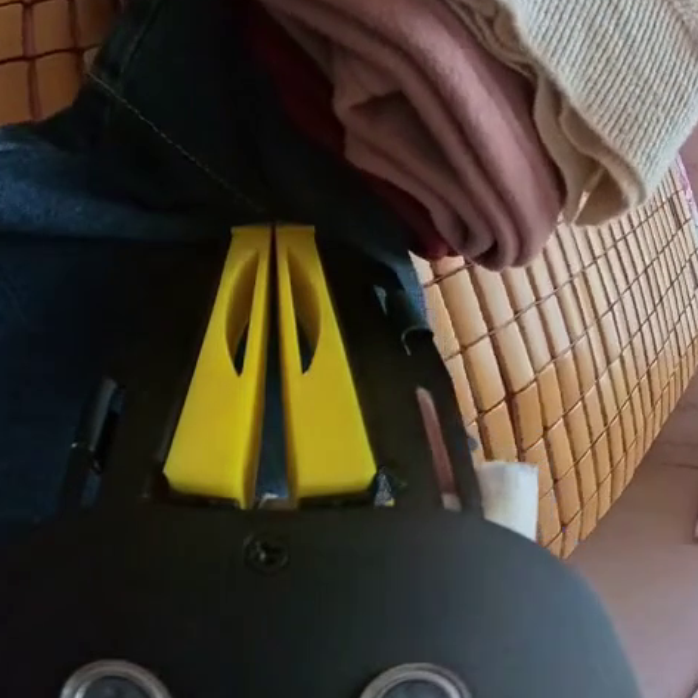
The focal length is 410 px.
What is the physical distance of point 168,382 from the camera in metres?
0.07

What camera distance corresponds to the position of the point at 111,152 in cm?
12.5

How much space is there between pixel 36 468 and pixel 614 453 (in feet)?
1.21

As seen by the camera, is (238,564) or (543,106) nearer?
(238,564)

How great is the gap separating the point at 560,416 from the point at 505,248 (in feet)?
0.58

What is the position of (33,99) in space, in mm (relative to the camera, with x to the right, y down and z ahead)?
(-133, -98, 118)

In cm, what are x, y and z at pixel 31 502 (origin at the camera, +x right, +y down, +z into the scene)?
(-11.1, 6.5, 12.3)

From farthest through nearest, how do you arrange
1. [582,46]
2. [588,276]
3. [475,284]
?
1. [588,276]
2. [475,284]
3. [582,46]

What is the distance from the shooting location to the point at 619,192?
0.11 metres

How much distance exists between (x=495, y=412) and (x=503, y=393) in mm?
12

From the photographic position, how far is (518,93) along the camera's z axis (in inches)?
3.68

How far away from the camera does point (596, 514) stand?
29.9 centimetres

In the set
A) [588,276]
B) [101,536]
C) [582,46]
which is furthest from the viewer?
[588,276]

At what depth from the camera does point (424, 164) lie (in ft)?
0.35

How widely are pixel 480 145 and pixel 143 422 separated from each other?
3.98 inches

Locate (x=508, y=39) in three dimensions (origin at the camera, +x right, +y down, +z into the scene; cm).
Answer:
(4.3, -7.1, 7.9)

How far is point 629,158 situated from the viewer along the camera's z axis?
100 mm

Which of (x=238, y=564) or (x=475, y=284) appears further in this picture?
(x=475, y=284)

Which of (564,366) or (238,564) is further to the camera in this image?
(564,366)

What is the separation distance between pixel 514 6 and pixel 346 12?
4.2 centimetres

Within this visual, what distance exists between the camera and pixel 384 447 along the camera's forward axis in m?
0.07

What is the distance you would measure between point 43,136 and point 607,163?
0.20m

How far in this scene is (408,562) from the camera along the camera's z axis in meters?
0.05
